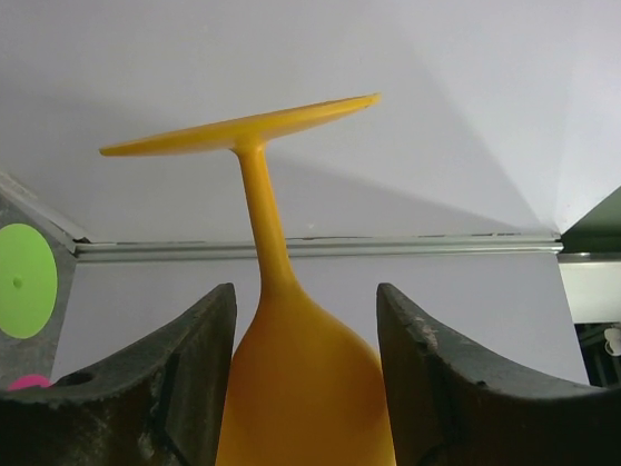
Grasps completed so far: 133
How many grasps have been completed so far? So far, 133 grasps have been completed.
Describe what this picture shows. Two black gripper fingers hold a yellow-orange goblet with its flat base pointing away, in front of pale panels with a metal strip, with a round green shape at the left.
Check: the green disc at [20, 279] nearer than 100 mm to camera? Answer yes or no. no
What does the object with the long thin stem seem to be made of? It seems to be made of smooth, opaque plastic.
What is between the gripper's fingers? A yellow-orange stemmed goblet
